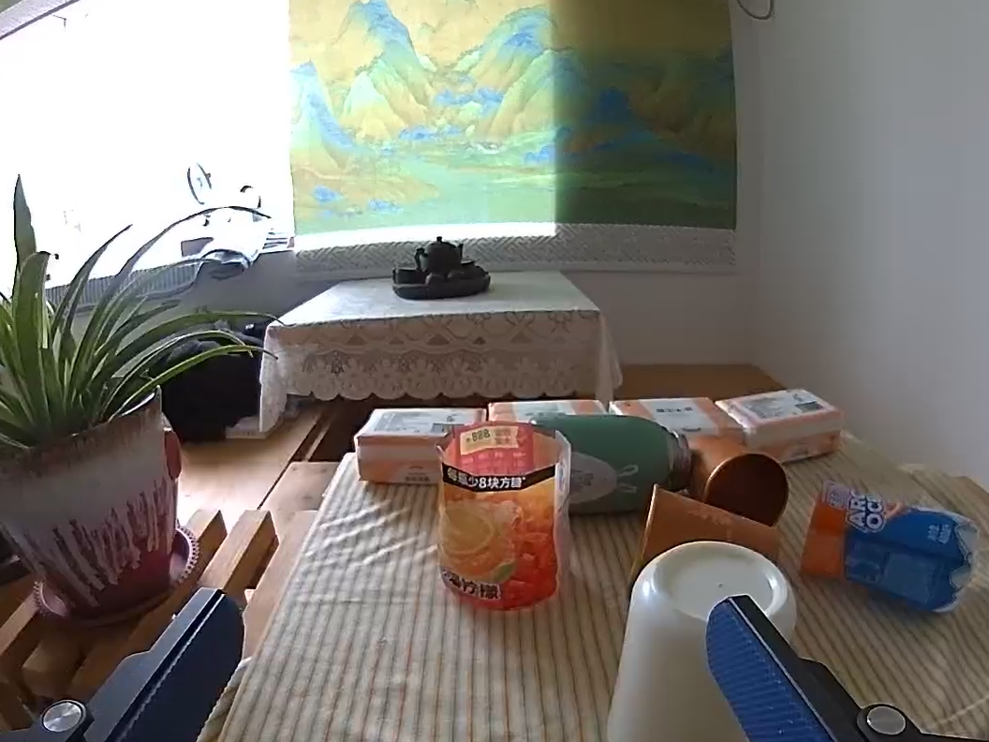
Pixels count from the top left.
> What's the biggest dimension of the orange snack pack? Round it. Reply in plain English.
About 12 centimeters, I think.
> From this vantage point, how far off is the potted plant? Round it. Reply in plain English.
It's about 29 centimeters away.
> How far apart are the striped tablecloth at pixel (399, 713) and the white cup at pixel (693, 668) in real space, point to point? Round it. Reply in plain English.
Best guess: 15 centimeters.
> Identify the one closer to the camera: the orange snack pack or the striped tablecloth. Reply in plain English.
the striped tablecloth
> How far does the camera sit from the white cup? Round it. Reply in plain English.
Looks like 19 centimeters.
> I'm about to grab the orange snack pack. How wide is it? Round it. Reply in plain English.
Best guess: 7 centimeters.
